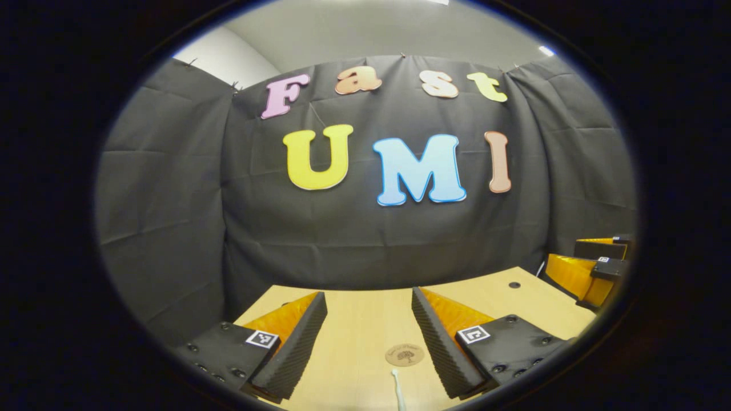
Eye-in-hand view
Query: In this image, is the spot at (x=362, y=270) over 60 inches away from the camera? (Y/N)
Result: N
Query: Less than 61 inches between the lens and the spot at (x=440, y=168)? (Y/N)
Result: Y
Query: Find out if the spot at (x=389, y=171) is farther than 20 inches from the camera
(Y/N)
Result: Y
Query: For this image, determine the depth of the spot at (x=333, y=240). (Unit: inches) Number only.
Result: 28.5
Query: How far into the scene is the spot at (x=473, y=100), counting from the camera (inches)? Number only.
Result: 24.0
